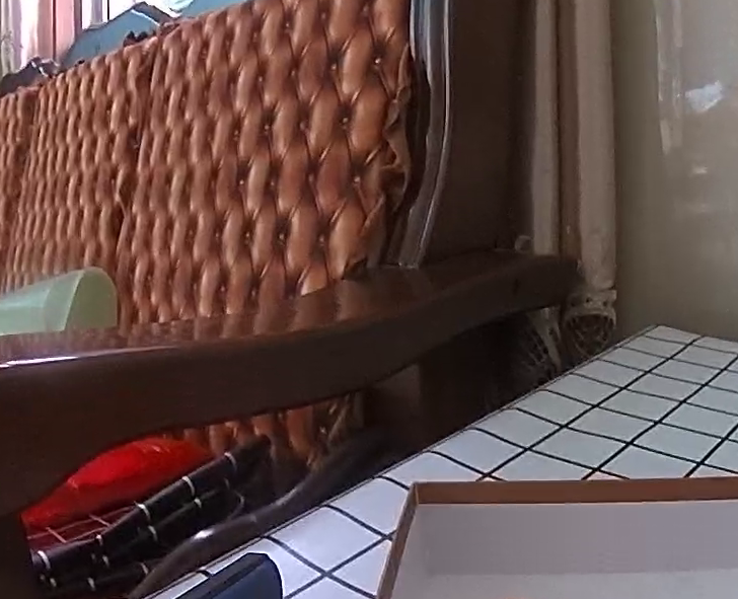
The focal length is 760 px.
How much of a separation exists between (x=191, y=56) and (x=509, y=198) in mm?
438

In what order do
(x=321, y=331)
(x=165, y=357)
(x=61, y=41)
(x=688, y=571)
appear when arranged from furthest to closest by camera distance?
(x=61, y=41) > (x=321, y=331) > (x=165, y=357) > (x=688, y=571)

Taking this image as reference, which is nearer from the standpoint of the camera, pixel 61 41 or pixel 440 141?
pixel 440 141

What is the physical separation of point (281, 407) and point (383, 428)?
0.18m

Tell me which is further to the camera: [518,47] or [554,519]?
[518,47]

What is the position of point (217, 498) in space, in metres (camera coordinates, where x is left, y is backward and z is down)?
(0.131, -0.612, 0.161)

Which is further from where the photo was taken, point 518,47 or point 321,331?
point 518,47

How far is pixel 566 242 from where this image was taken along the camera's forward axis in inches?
27.22

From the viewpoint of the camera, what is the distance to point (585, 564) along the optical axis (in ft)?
0.98

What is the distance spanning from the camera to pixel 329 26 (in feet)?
2.23

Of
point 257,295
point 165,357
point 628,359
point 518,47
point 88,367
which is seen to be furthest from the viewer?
point 257,295

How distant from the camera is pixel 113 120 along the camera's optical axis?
1.02 m

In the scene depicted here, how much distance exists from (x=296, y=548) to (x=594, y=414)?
0.740 ft

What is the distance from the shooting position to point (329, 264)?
0.64 metres

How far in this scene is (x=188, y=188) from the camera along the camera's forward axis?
0.83 metres

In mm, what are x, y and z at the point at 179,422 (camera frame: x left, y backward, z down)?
(102, -394, 63)

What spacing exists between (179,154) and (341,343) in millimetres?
477

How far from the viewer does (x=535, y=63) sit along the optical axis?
0.66m

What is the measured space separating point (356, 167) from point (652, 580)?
1.425 feet

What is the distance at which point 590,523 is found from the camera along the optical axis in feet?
0.96

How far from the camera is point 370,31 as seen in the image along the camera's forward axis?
25.21 inches

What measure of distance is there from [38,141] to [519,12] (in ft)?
3.16

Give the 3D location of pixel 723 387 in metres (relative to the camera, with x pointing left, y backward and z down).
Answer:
(-0.251, -0.497, 0.061)
